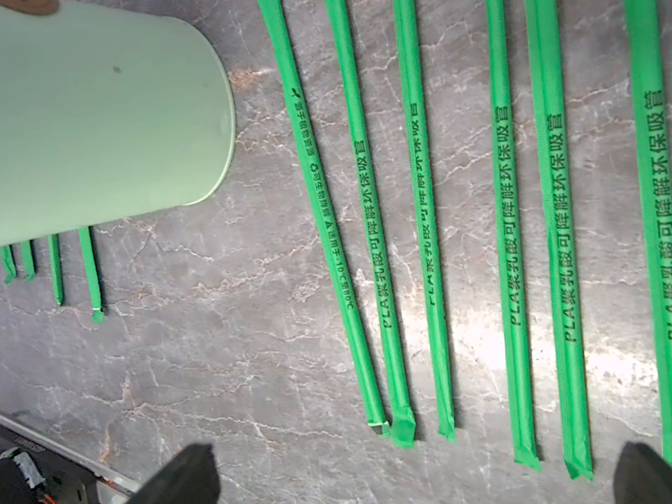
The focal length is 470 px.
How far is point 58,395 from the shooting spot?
1.555 ft

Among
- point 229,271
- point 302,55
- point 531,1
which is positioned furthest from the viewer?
point 229,271

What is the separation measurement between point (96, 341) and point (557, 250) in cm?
36.9

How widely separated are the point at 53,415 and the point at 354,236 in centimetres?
38.7

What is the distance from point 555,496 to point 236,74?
0.259 meters

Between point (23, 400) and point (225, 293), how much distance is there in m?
0.323

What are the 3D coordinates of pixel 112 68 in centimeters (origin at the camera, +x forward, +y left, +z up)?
(22.1, 9.7, 7.7)

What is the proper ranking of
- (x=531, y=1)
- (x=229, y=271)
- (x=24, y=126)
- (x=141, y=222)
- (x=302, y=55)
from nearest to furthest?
1. (x=531, y=1)
2. (x=24, y=126)
3. (x=302, y=55)
4. (x=229, y=271)
5. (x=141, y=222)

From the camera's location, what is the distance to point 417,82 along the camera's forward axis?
0.660 ft

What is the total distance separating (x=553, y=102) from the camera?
0.556ft

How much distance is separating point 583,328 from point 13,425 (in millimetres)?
568

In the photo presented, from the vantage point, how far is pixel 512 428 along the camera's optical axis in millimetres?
217

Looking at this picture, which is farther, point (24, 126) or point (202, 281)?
point (202, 281)

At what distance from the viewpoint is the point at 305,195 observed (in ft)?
0.844

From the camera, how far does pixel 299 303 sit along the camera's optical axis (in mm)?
280

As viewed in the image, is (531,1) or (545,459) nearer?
(531,1)

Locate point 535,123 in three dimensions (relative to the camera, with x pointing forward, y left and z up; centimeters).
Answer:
(17.8, -8.2, 5.0)

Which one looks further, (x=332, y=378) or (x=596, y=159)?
(x=332, y=378)

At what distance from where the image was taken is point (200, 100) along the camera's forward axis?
256 millimetres

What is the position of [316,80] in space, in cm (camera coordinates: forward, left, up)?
(23.5, 0.8, 8.2)

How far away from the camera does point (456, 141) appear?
201 millimetres

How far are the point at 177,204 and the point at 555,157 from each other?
8.37 inches

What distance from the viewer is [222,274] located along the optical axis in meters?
0.310
